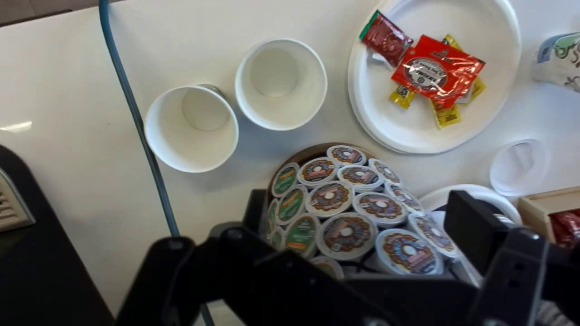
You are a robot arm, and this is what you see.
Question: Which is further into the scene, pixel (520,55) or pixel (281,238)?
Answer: pixel (520,55)

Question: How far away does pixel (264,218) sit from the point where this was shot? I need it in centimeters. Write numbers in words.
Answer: fifteen centimetres

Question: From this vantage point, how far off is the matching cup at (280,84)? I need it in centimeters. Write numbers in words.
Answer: forty-two centimetres

